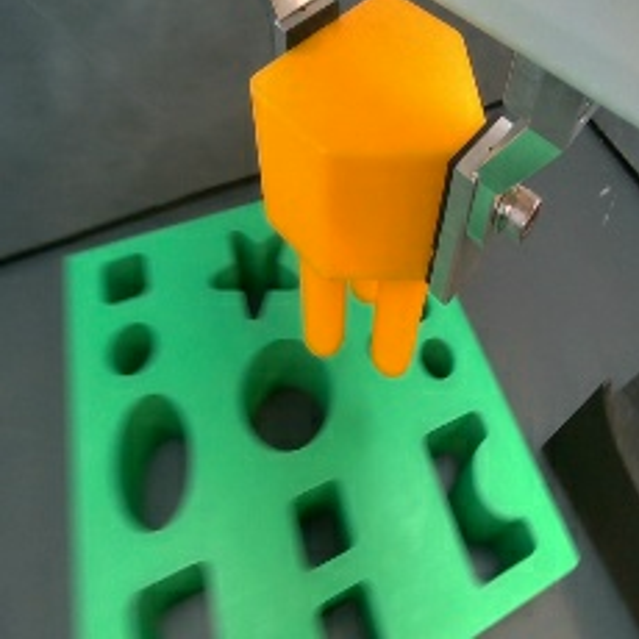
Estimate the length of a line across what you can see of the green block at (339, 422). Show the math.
Actual span ≈ 24.1 cm
Edge pixels: (70, 422), (515, 422)
Span in the image = 515 - 70 = 445 px
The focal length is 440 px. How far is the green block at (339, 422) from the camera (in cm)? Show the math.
Distance from the camera = focal length × actual span / span in the image = 440 × 24.1 / 445 = 23.8 cm
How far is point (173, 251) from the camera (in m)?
0.279
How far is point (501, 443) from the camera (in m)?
0.243
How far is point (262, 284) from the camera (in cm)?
31.1
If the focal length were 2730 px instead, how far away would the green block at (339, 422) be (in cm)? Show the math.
Distance from the camera = focal length × actual span / span in the image = 2730 × 24.1 / 445 = 147.8 cm
